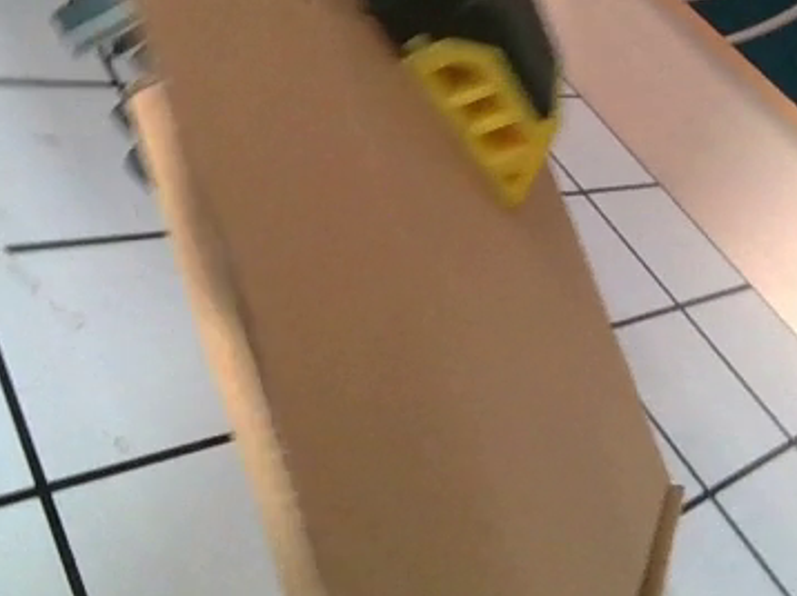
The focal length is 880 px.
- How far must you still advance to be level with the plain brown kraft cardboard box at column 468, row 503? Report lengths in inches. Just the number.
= 1.3
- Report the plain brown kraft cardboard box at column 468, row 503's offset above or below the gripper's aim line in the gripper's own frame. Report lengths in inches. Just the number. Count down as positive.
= 1.4
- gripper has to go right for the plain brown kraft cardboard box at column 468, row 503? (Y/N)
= Y
